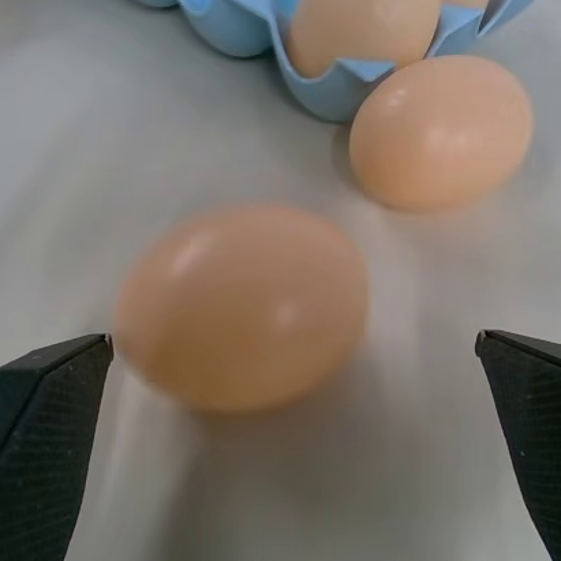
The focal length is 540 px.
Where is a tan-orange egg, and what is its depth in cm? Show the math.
Position in the image: (442, 133)
Edges: (350, 149), (532, 117)
Size in the image = sqrt((532 - 350)**2 + (149 - 117)**2) = 185 px
Real size ~ 4.7 cm
Distance = focal length * real size / size in the image = 540 * 4.7 / 185 = 13.7 cm
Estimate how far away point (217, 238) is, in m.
0.109
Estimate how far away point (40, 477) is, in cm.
7.0
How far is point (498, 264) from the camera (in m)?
0.147
